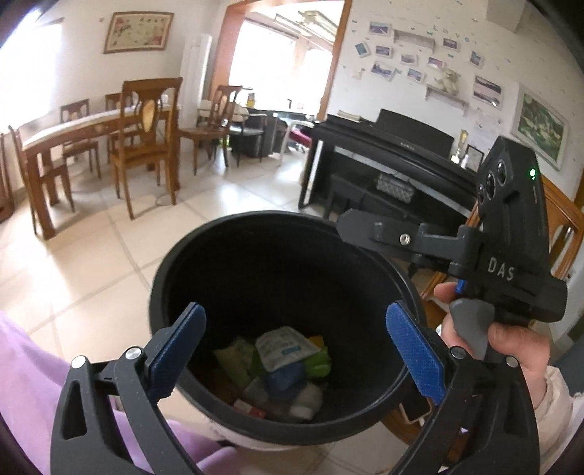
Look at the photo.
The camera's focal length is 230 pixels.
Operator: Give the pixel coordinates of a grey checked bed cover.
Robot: Grey checked bed cover not visible
Operator: At which pixel can you see a round black trash bin, and how far away, in centimeters?
Robot: (161, 289), 17 cm
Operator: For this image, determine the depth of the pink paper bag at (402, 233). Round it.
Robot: No pink paper bag visible
Operator: How much distance separates the camera from the black piano? Round it.
Robot: Roughly 123 cm
